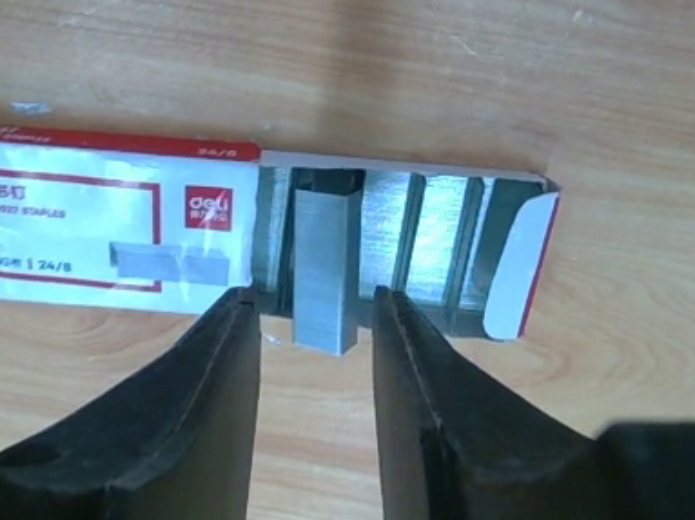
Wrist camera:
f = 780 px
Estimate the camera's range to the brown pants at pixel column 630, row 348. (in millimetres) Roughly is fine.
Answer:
I can't see the brown pants here.
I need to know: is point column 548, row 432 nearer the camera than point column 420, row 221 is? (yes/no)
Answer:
Yes
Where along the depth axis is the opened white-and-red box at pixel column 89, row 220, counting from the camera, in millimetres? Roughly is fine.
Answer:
Roughly 162 mm from the viewpoint.
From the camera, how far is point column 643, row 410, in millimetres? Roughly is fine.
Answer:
Roughly 207 mm.
